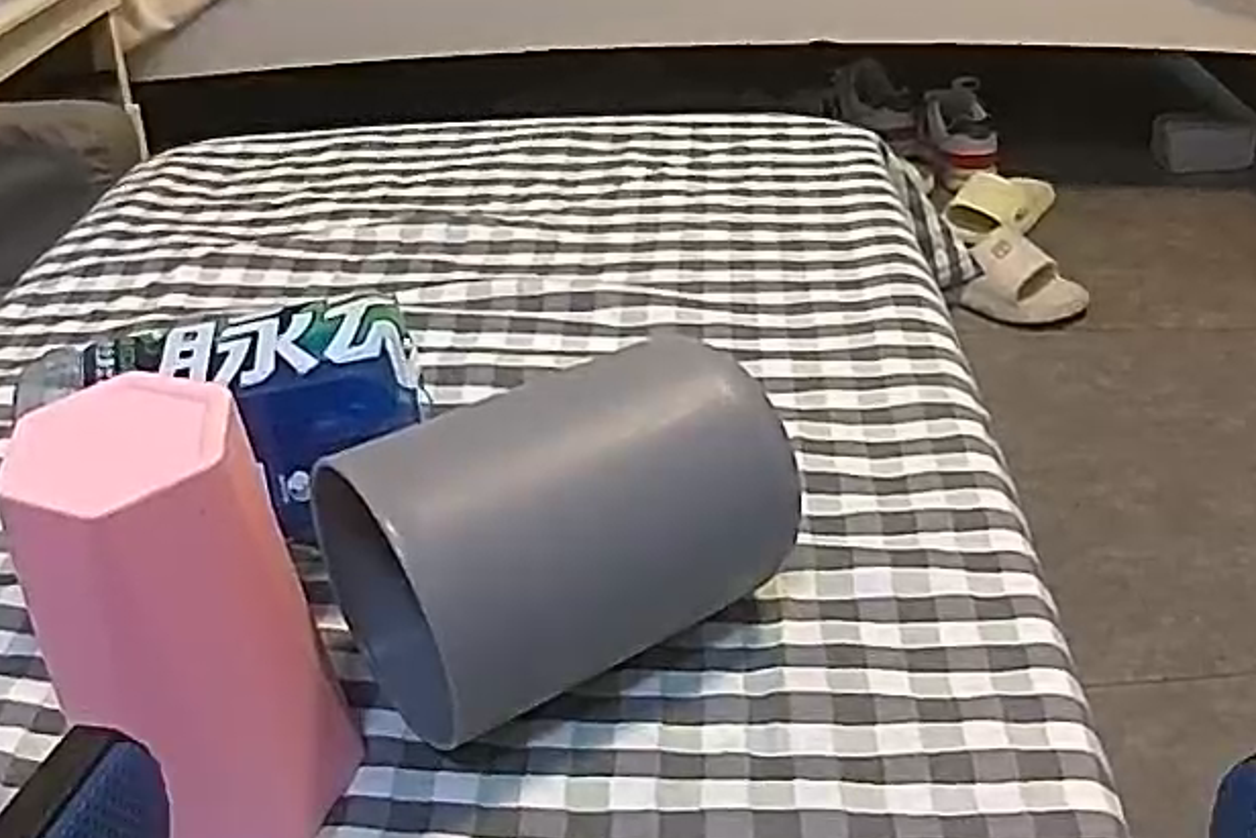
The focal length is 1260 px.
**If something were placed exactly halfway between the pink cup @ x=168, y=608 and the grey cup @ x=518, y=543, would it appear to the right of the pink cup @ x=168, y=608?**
yes

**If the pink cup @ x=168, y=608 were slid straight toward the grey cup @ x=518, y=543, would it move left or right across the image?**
right

